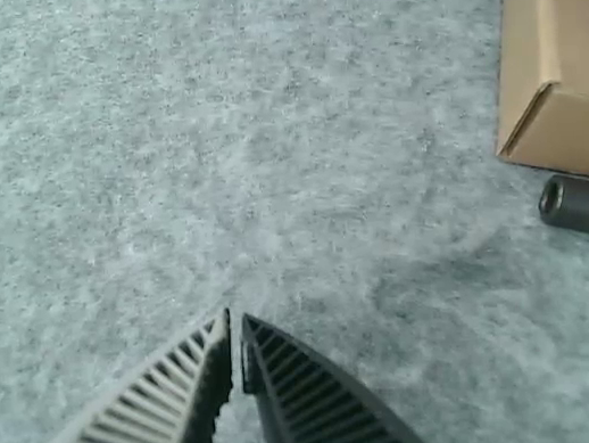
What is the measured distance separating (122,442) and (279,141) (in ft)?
0.518

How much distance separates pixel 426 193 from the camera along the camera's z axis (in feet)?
0.683

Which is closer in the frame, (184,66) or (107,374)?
(107,374)

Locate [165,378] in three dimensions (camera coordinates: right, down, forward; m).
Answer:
(-0.025, 0.030, 0.098)

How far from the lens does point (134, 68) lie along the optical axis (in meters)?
0.243

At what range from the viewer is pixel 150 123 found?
226 mm

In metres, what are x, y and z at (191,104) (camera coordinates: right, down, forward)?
(-0.046, -0.053, 0.232)

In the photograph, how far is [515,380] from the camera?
0.169 metres

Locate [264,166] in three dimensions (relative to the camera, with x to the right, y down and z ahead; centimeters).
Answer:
(-1.3, -2.3, 21.6)

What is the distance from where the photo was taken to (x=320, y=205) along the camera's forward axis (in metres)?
0.206

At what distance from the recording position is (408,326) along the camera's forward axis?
0.180m

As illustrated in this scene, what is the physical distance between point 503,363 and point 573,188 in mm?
67

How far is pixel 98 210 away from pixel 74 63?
0.276ft

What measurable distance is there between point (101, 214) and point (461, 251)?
141 mm

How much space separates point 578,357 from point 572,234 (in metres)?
0.047

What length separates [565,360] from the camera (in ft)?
0.565

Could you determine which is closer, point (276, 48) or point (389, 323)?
point (389, 323)

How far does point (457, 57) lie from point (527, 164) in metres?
0.064

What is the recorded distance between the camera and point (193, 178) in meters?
0.212

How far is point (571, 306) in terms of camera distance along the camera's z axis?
181mm
